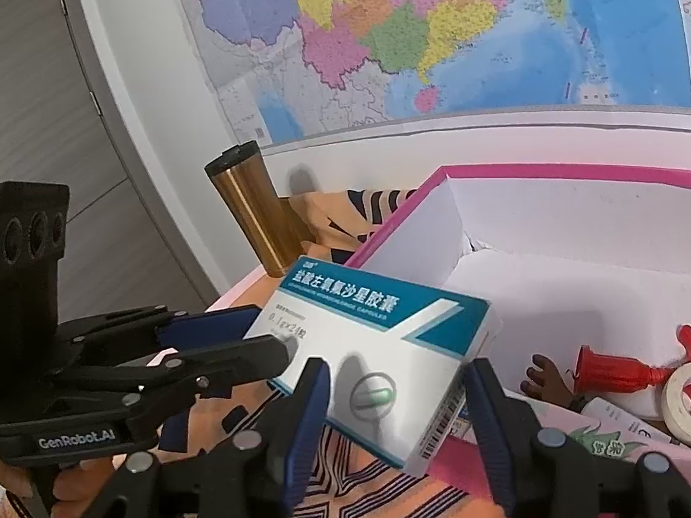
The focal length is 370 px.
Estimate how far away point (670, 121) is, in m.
0.23
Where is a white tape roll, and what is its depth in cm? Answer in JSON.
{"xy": [683, 425], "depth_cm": 15.5}
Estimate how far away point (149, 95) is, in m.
0.88
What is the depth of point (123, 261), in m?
1.13
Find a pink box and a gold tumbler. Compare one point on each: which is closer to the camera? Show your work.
Pink box: pixel (599, 256), depth ≈ 31.1 cm
Gold tumbler: pixel (239, 177), depth ≈ 45.0 cm
Compare the depths: 31.1 < 45.0
Closer: pink box
